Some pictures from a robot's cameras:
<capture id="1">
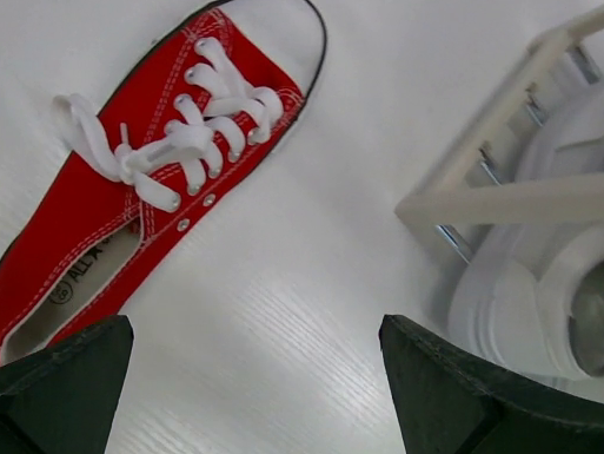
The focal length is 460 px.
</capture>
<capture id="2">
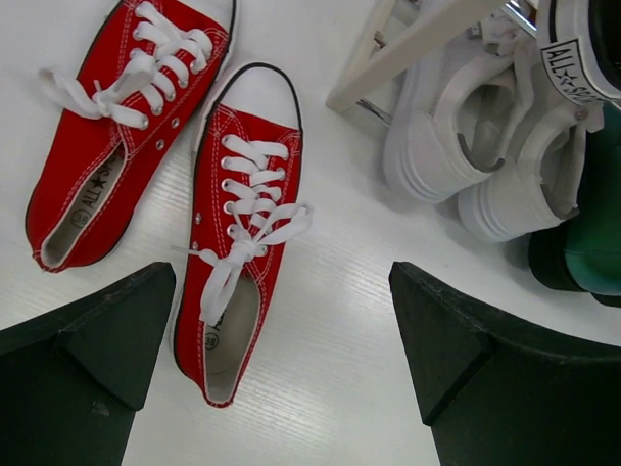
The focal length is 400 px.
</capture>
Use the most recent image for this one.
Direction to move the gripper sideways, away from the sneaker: left.
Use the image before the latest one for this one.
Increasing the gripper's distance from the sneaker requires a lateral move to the left.
